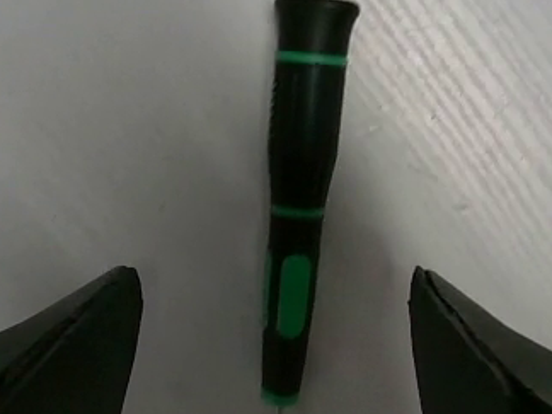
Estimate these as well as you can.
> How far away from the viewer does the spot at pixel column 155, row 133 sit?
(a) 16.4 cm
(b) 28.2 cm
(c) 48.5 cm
(a)
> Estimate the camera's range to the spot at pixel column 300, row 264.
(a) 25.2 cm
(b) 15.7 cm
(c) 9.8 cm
(b)
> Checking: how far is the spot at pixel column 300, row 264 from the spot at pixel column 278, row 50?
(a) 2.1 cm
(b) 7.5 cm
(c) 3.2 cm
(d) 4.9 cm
(d)
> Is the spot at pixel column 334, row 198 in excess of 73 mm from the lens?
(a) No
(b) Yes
(b)
